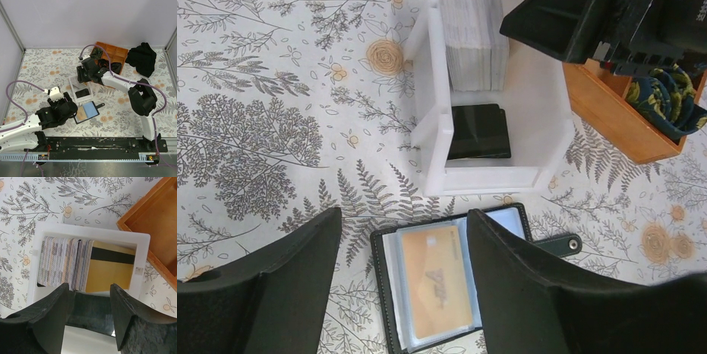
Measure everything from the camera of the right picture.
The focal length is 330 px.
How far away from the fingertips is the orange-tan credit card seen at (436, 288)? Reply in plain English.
About 149 mm from the orange-tan credit card seen at (436, 288).

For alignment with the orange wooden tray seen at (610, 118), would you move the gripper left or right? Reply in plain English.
Right, no doubt.

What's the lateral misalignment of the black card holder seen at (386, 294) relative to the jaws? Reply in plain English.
16 mm to the left to line up with the black card holder seen at (386, 294).

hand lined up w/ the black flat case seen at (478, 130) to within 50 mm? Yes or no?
no

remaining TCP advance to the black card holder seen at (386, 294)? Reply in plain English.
The black card holder seen at (386, 294) is 15 mm ahead.

